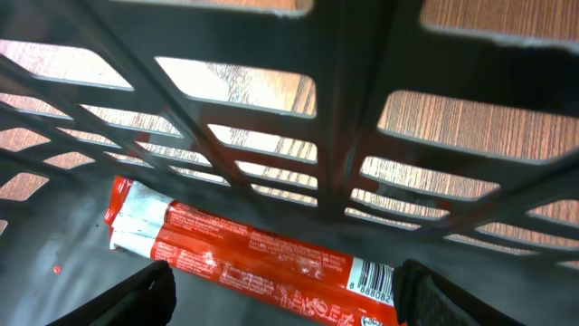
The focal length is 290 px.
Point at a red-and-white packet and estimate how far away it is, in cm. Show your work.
Pixel: (324, 284)
Endpoints: (243, 292), (263, 231)
Size in pixels = sqrt((263 - 243)**2 + (292 - 231)**2) = 64 px
Real size ~ 2.6 cm
Depth = focal length * real size / size in pixels = 290 * 2.6 / 64 = 11.8 cm
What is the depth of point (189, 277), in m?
0.133
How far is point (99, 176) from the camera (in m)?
0.143
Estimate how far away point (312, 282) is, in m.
0.116
